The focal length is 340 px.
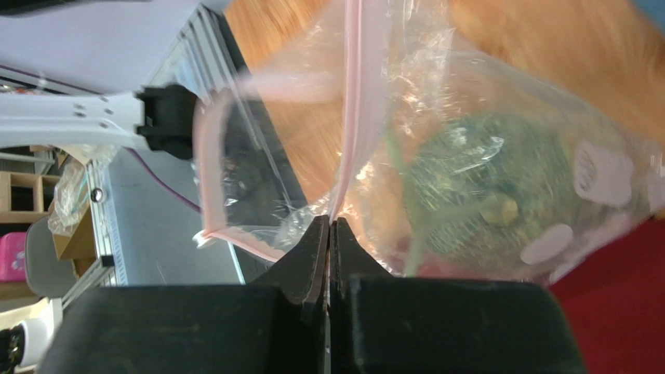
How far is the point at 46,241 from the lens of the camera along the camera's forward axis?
45.60 inches

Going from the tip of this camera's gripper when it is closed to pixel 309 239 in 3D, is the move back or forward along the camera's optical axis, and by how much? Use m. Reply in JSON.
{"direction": "back", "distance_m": 0.035}

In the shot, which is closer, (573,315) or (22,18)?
(573,315)

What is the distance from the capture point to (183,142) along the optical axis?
433 mm

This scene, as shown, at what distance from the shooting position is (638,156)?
0.257 metres

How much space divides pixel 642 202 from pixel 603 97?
8.9 centimetres

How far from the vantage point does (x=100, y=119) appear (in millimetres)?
401

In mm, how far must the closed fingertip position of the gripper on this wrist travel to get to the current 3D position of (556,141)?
238

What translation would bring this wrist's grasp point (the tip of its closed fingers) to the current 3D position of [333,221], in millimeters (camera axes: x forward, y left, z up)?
(-12, -3, 3)

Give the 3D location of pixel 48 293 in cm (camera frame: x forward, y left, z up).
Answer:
(106.4, 89.8, -34.6)

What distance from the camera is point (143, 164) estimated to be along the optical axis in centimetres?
72.7

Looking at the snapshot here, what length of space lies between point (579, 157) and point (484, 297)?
0.306 m

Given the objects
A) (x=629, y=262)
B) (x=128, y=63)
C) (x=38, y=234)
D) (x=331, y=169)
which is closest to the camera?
(x=629, y=262)

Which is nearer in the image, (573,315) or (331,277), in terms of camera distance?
(331,277)

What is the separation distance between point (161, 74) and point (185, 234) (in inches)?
14.31

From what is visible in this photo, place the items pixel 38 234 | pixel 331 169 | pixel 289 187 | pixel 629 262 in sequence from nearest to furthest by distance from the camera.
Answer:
1. pixel 629 262
2. pixel 331 169
3. pixel 289 187
4. pixel 38 234

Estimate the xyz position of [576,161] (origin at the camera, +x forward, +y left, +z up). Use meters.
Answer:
(0.270, -0.203, 0.020)

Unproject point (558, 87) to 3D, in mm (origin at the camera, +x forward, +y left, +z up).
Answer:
(294, -205, 88)

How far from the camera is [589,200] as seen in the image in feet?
0.869

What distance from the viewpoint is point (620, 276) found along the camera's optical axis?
25.2cm

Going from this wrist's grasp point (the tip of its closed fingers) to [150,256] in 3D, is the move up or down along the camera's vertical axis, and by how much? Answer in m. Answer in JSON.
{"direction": "down", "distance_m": 0.125}

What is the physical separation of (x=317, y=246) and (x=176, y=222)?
23.22 inches

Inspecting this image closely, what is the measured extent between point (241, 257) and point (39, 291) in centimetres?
99.3

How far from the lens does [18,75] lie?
60.6 cm

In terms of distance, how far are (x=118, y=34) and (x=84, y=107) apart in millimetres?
325

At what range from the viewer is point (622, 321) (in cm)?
24.3

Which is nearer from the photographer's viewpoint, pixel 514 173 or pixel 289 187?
pixel 514 173
